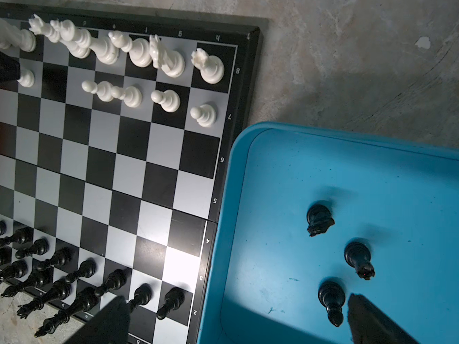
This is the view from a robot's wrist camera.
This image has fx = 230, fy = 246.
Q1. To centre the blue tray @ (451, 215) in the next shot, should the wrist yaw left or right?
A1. right

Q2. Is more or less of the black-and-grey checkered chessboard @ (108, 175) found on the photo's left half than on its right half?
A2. more

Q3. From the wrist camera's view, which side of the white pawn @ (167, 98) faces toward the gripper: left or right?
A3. right

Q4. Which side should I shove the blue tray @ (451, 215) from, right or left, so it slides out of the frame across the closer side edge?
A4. left

